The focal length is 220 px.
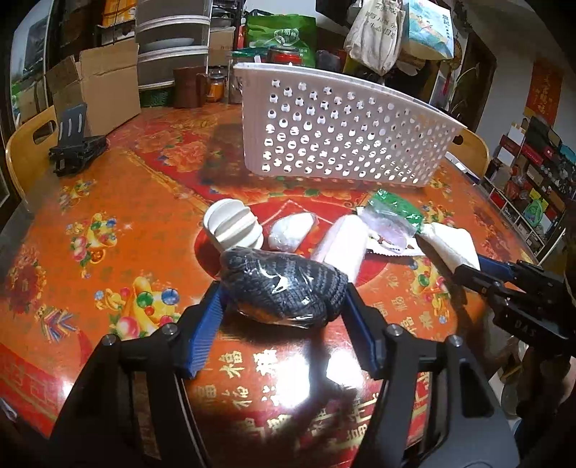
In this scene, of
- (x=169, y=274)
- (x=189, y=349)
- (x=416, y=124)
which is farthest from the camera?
(x=416, y=124)

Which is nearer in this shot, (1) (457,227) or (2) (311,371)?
(2) (311,371)

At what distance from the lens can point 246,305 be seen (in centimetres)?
9.8

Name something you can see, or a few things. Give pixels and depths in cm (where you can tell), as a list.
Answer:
- ribbed white ball [232, 224]: 13.3 cm
- white roll [345, 245]: 14.9 cm
- black phone stand [73, 148]

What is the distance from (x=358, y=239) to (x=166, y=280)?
0.478 ft

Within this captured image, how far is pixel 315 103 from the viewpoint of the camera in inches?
6.95

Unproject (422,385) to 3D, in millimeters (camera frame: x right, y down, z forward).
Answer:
(99, 112, 102)

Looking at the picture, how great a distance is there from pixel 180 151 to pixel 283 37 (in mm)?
1007

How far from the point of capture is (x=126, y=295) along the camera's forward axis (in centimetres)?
12.8

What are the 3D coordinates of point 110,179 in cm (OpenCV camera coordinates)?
(-22.8, -6.3, 22.4)

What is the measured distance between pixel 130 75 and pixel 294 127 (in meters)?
0.48

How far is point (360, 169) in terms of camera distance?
9.55 inches

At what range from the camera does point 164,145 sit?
0.980 feet

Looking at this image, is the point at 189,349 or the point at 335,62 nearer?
the point at 189,349

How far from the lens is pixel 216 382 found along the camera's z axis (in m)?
0.10

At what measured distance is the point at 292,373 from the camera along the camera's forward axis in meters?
0.11

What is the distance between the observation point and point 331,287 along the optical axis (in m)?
0.10
